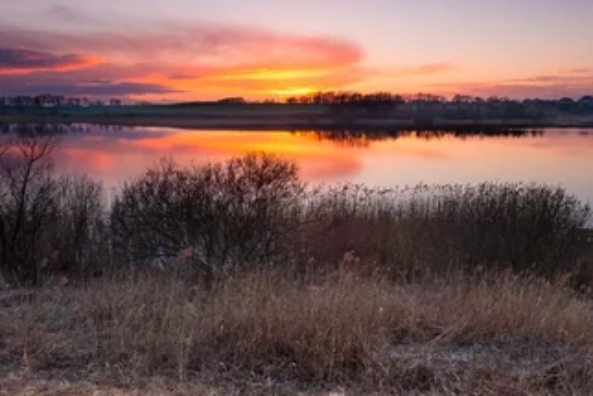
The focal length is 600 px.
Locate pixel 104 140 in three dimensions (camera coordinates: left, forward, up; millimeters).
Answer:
(23535, 75527, 6944)

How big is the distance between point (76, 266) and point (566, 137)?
241 ft

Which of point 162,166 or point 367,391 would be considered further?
point 162,166

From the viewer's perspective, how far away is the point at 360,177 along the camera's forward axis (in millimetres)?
37931

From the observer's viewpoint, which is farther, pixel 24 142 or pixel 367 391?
pixel 24 142

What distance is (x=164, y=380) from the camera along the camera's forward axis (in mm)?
5812

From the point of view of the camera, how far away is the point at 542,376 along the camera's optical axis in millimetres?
5857

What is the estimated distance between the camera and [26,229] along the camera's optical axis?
1376cm

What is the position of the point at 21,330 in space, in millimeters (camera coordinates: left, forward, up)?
(3208, 7173, -1562)

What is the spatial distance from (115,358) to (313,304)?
2.32 meters

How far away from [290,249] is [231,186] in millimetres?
1856

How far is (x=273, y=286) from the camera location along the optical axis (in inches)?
338

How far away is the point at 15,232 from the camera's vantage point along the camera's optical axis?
43.3 ft

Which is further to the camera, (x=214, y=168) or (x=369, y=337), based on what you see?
(x=214, y=168)

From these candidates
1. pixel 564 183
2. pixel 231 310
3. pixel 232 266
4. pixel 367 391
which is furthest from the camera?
pixel 564 183

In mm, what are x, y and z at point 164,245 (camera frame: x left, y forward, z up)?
(2803, 13003, -1043)

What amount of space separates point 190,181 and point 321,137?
67.9 meters

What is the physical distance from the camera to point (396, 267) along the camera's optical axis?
1401 cm

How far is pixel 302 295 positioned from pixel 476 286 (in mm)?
2980

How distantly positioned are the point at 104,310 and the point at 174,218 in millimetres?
4912

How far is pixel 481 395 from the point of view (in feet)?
18.3

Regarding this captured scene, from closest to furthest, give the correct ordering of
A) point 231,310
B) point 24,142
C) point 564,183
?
point 231,310 → point 24,142 → point 564,183

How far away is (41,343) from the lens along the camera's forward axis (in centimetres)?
673
